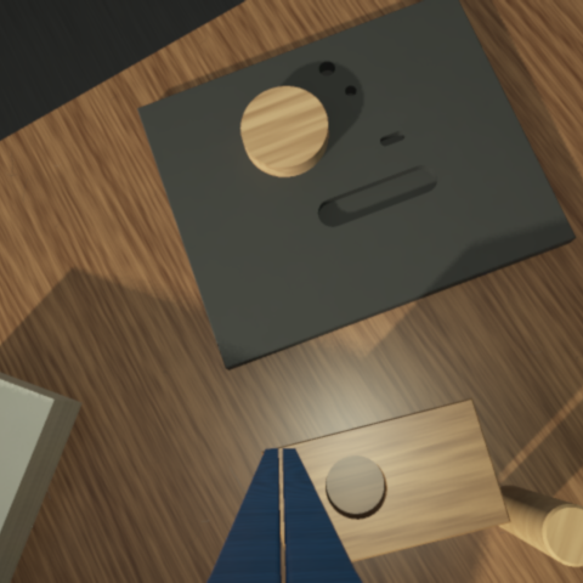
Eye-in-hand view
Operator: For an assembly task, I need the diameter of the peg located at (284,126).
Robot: Approx. 0.04 m.
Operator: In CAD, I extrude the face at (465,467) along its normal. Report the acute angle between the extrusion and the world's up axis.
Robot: Approx. 0°.
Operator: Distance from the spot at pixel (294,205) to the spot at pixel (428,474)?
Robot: Approx. 0.13 m.
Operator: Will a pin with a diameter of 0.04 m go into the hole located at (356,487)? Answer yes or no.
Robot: No.
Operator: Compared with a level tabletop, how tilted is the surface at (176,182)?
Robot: Approx. 0°.
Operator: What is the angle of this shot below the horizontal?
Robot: Approx. 77°.
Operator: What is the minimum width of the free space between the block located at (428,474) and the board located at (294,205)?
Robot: Approx. 0.04 m.
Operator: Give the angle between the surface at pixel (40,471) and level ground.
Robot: Approx. 90°.
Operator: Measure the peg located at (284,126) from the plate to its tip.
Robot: Approx. 0.01 m.
